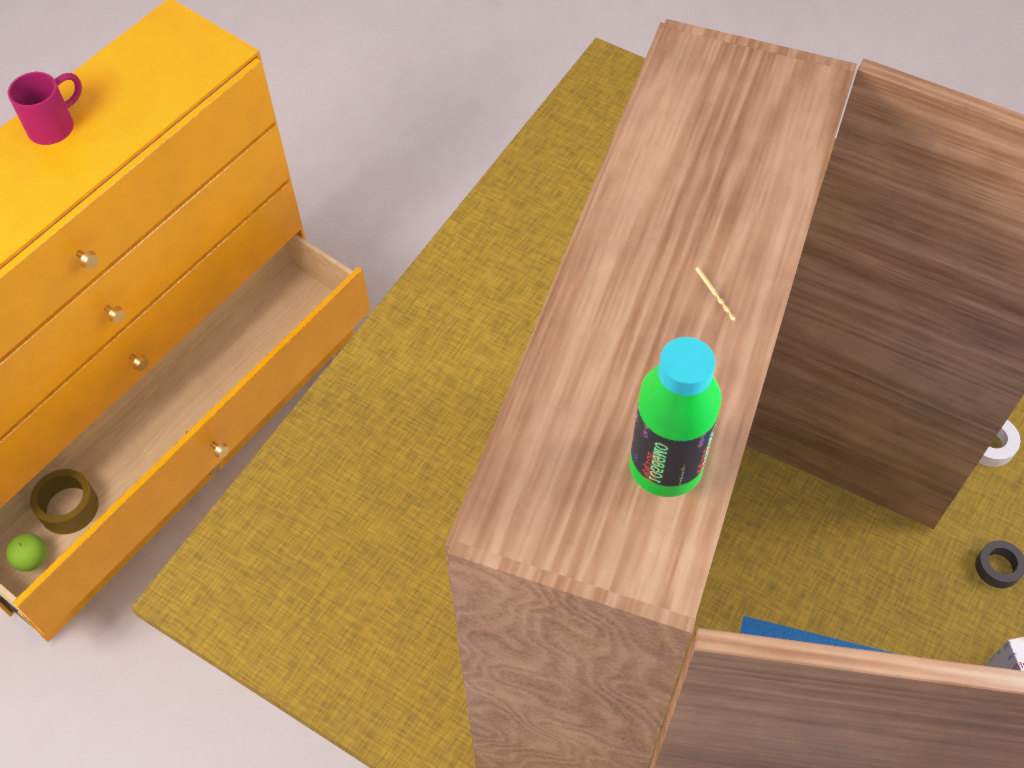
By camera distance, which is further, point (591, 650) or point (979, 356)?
point (979, 356)

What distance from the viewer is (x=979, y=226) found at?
3.366ft

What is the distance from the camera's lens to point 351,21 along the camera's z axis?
295.4cm

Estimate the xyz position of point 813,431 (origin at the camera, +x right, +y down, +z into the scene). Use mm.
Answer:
(336, 53, 1385)

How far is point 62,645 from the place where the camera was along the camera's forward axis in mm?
2161

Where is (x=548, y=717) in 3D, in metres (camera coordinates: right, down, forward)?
(0.029, 0.261, 0.970)

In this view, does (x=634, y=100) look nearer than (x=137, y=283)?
Yes

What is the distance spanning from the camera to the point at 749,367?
82.1cm

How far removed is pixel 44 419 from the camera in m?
1.951

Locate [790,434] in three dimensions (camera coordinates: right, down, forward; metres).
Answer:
(0.317, 0.057, 1.413)

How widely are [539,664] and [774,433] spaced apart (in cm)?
64.1

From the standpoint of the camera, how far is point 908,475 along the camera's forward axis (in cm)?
136.0

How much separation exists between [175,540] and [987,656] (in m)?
1.453

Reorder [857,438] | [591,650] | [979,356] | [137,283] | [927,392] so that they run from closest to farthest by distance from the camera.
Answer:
[591,650] → [979,356] → [927,392] → [857,438] → [137,283]

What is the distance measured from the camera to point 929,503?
1383 mm

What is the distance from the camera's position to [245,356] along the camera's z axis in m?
2.289

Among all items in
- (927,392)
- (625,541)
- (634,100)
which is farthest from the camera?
(927,392)

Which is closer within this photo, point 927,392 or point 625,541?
point 625,541

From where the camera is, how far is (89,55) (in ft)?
9.528

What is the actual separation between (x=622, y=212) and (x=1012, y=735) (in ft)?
1.407

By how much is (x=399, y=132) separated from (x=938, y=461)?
174.1cm

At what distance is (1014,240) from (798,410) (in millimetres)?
390

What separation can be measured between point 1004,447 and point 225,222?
126.4 cm
